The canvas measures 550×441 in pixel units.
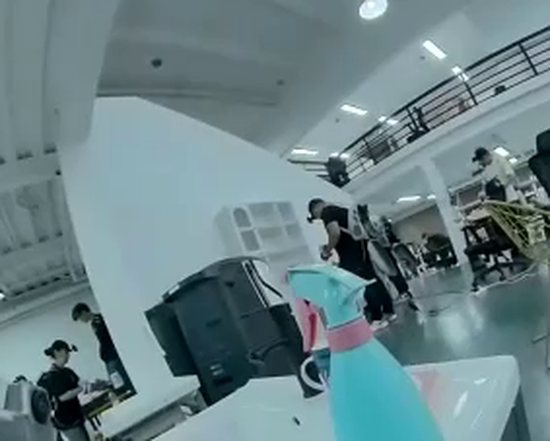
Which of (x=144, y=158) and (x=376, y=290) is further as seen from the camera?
(x=144, y=158)

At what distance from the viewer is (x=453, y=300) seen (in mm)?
2514

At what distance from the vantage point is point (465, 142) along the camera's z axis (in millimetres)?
4596

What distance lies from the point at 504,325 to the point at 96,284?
2682 mm

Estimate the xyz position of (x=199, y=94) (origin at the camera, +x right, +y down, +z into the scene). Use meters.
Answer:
(-1.460, -2.406, 5.884)

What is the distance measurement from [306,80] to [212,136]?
9.812ft

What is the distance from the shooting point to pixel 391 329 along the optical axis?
2.434m

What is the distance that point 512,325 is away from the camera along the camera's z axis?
1292 mm

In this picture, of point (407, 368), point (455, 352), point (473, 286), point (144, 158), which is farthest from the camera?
point (144, 158)

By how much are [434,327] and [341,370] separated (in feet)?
7.371

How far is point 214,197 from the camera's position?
3.535 metres

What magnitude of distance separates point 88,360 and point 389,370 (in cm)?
485.4

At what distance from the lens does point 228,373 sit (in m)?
1.676

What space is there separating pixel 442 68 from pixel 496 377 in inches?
241.08

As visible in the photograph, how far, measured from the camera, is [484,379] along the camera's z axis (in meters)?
0.235

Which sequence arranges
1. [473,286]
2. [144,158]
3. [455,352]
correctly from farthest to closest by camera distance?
[144,158], [473,286], [455,352]

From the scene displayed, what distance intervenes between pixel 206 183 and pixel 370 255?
1996 millimetres

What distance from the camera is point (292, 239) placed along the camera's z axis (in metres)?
3.709

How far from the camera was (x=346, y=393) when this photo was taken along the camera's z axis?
16.0cm

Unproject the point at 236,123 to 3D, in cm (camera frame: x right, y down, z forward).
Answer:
(-77.4, -189.0, 609.7)

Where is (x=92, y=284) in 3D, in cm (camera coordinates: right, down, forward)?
(-124.7, 35.1, 192.0)

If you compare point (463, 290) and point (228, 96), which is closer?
point (463, 290)

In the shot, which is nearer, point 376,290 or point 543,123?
point 376,290
